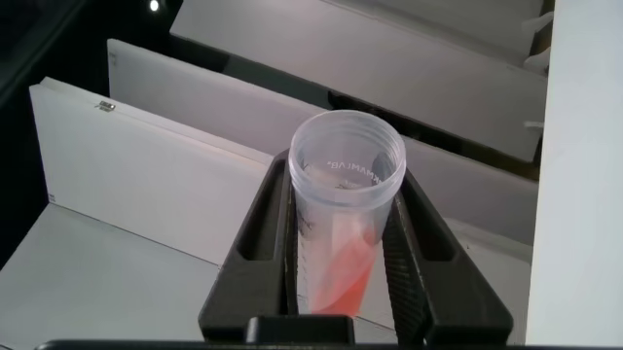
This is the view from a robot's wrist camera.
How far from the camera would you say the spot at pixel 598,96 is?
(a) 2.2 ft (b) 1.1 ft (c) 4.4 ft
(b)
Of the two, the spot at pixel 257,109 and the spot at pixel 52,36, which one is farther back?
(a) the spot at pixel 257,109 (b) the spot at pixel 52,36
(b)
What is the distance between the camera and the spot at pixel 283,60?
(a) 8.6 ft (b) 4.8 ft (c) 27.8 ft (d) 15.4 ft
(b)
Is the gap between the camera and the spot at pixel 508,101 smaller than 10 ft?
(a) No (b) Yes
(b)
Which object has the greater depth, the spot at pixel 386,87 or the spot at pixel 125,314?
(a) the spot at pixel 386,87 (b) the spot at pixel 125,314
(a)
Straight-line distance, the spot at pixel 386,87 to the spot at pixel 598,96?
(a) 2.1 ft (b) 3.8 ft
(b)
